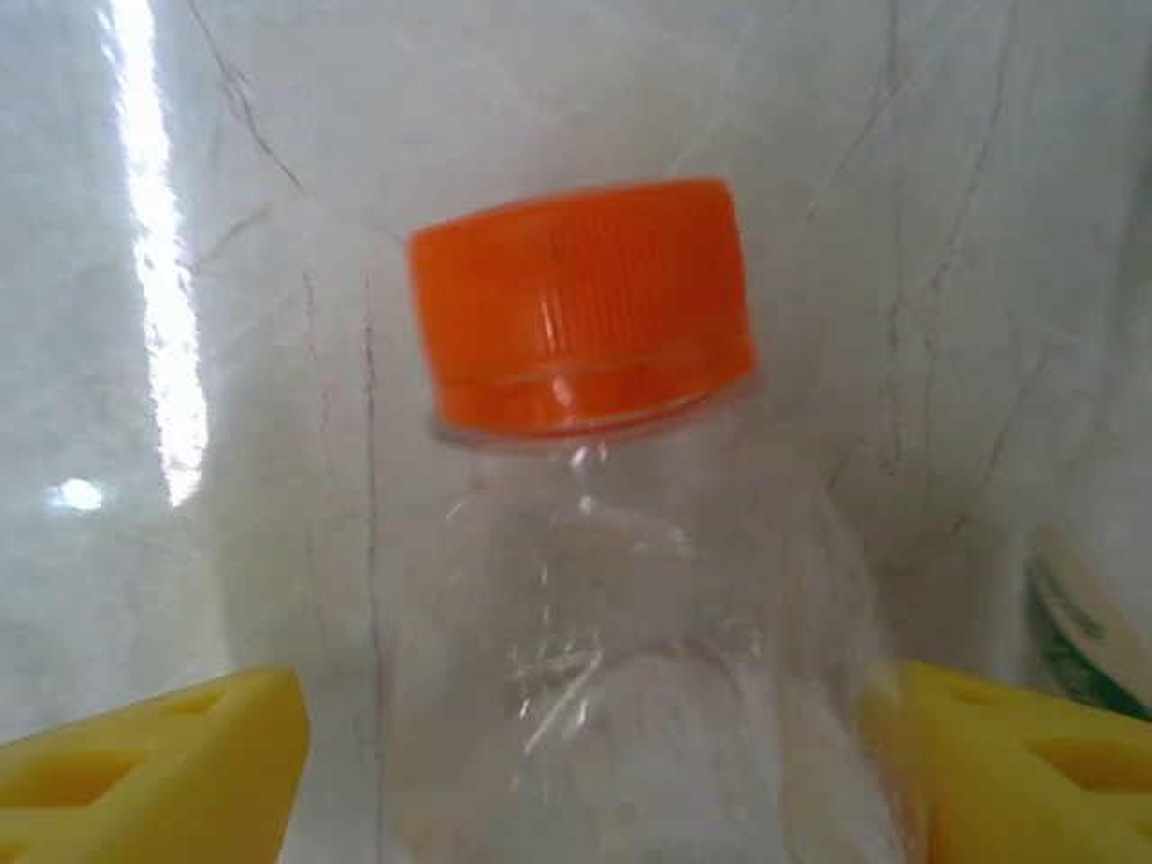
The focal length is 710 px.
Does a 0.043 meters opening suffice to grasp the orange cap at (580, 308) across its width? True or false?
True
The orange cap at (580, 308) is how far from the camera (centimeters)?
7.2
